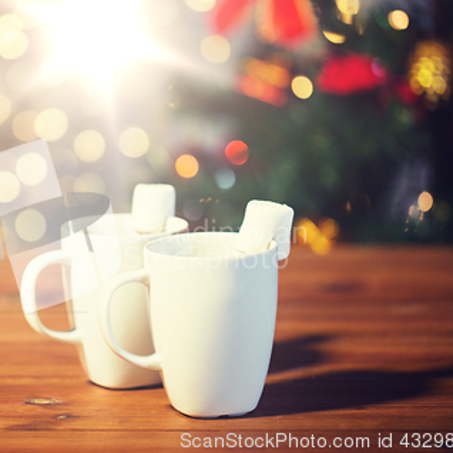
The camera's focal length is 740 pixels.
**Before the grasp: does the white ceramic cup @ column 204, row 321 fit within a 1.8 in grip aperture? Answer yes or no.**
no

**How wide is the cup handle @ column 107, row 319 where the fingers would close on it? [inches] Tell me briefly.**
I'd say 1.5 in.

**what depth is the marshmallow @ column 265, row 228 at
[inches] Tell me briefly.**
Around 17.7 in.

